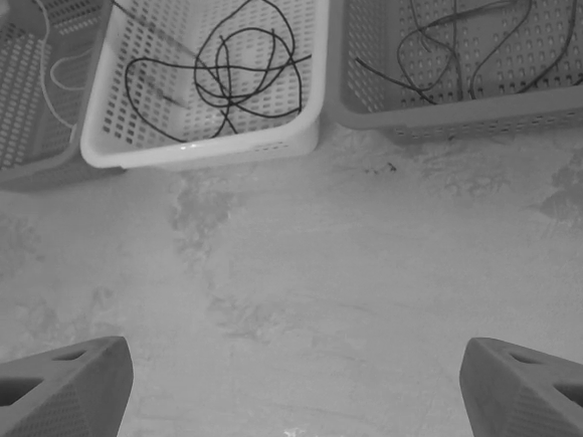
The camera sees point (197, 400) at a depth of 15.4 inches.
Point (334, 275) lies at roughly 14.9 inches from the camera.
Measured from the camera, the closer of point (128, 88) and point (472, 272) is point (472, 272).
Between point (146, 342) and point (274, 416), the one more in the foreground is point (274, 416).
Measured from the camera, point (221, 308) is 16.2 inches away.
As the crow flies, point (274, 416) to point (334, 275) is 5.4 inches.
